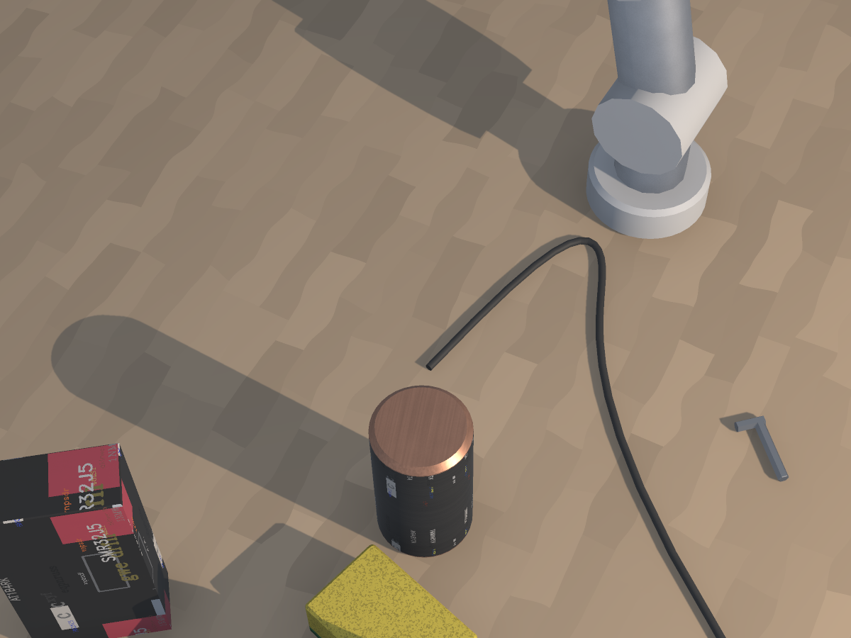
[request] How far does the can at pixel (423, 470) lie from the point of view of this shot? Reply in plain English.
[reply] The z-distance from the camera to the can at pixel (423, 470) is 92.1 cm.
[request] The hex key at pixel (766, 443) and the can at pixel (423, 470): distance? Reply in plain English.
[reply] As the crow flies, the hex key at pixel (766, 443) to the can at pixel (423, 470) is 27.8 cm.
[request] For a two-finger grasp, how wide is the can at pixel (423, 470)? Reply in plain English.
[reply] The span of the can at pixel (423, 470) from edge to edge is 6.4 cm.
